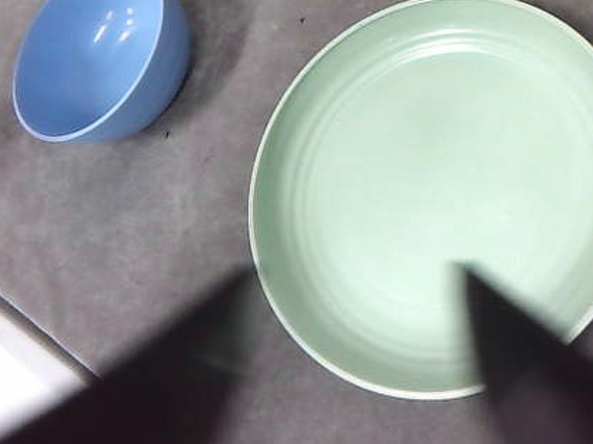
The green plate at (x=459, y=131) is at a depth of 0.332 metres.
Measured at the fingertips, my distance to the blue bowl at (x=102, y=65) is 0.412 metres.
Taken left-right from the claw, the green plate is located 0.055 metres to the right.
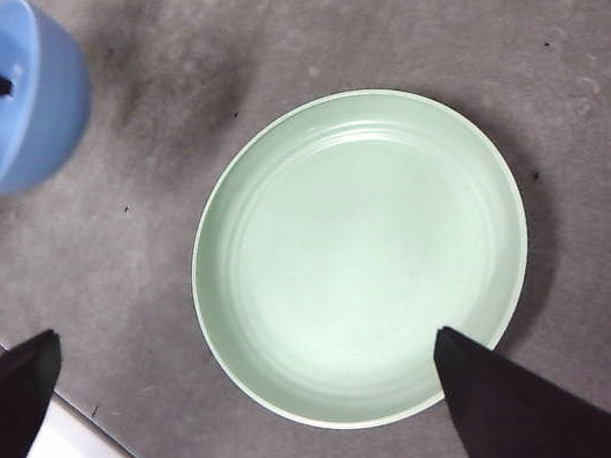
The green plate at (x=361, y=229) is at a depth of 0.322 metres.
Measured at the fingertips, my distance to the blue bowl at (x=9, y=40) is 0.336 metres.
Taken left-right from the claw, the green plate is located 0.069 metres to the right.
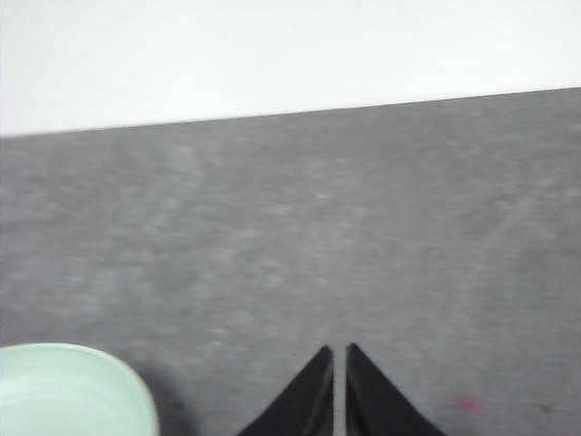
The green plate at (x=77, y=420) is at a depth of 0.261 metres.
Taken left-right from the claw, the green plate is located 0.144 metres to the left.
